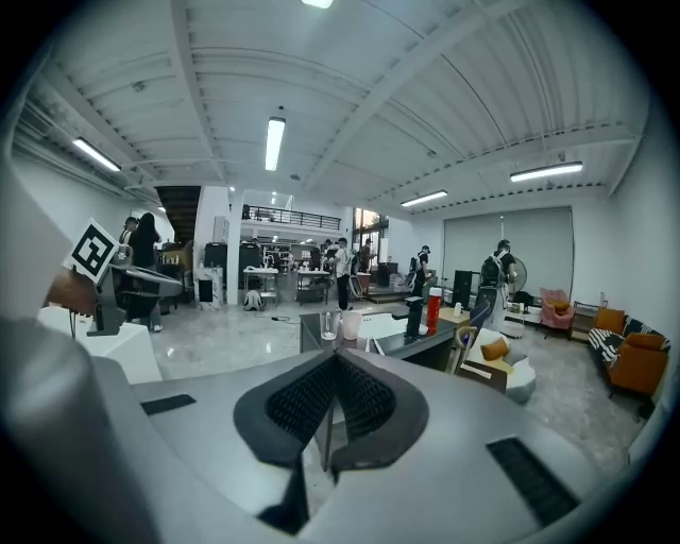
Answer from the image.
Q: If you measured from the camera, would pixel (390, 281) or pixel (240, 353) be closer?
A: Pixel (240, 353).
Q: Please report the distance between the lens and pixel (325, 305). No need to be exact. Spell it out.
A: Three hundred sixty-seven centimetres.
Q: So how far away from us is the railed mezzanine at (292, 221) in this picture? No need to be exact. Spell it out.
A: Four hundred seventy-two centimetres.
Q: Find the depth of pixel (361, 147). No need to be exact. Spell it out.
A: Two hundred sixteen centimetres.
